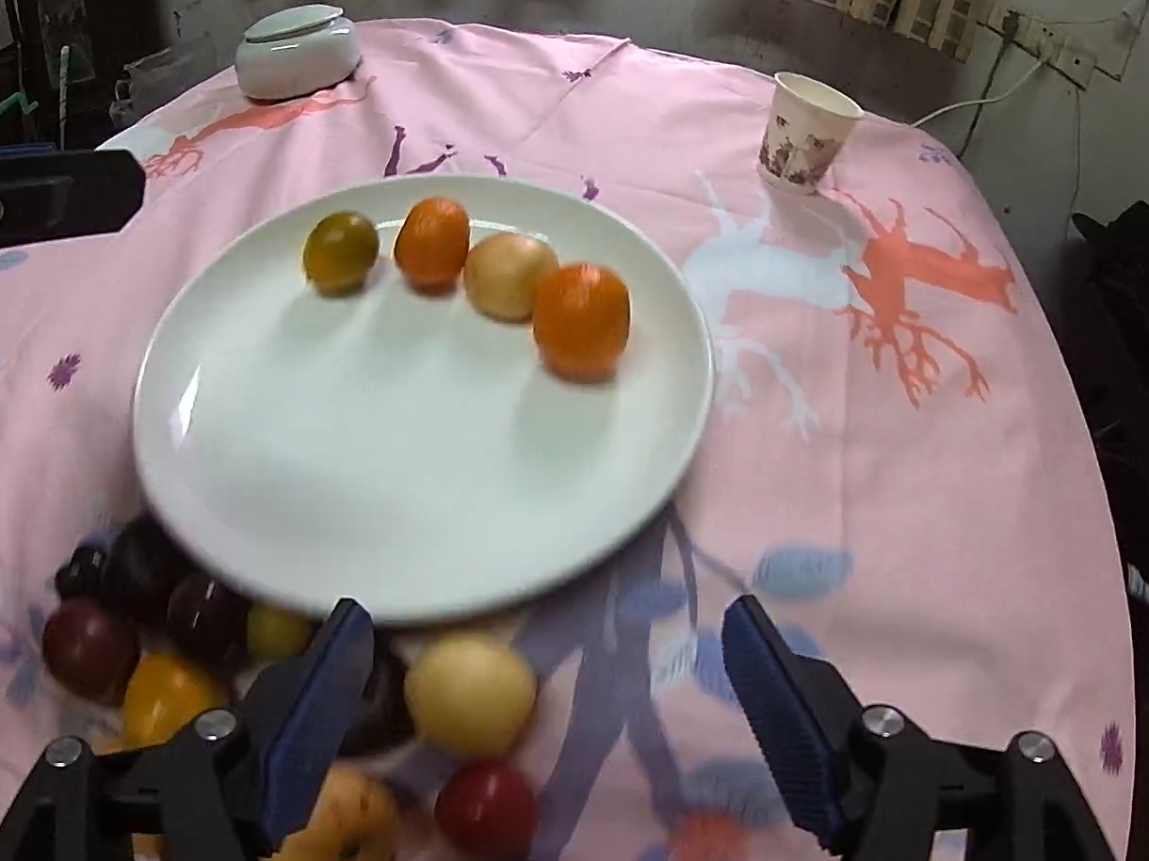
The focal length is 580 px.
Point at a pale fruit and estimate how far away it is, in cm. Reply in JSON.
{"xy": [509, 276], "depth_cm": 25.5}
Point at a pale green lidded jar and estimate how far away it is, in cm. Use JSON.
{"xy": [298, 52], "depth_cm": 42.7}
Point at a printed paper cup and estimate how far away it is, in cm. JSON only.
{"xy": [809, 135], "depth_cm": 34.1}
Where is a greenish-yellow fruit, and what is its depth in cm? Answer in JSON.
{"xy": [340, 252], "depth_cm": 25.8}
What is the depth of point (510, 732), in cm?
15.3
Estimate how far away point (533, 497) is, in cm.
21.9
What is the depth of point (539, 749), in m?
0.173
